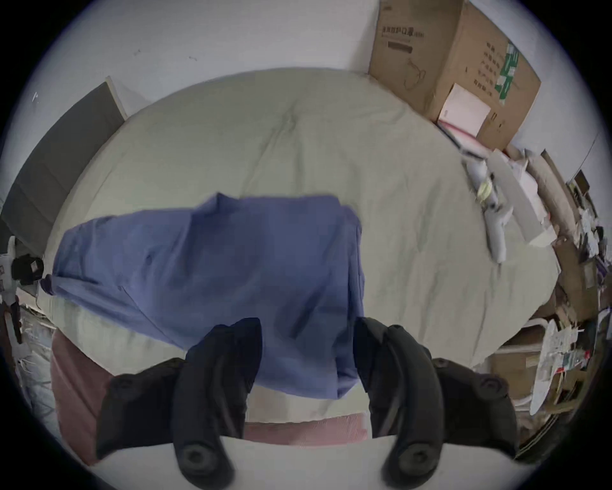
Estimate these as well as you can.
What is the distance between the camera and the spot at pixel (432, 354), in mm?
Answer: Approximately 142 millimetres.
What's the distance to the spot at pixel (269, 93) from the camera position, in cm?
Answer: The spot at pixel (269, 93) sits about 39.1 centimetres away.
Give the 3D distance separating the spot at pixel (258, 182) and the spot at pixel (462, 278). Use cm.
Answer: About 30.6 centimetres apart.
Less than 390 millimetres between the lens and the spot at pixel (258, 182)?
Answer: Yes
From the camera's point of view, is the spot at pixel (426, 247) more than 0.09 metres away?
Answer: Yes
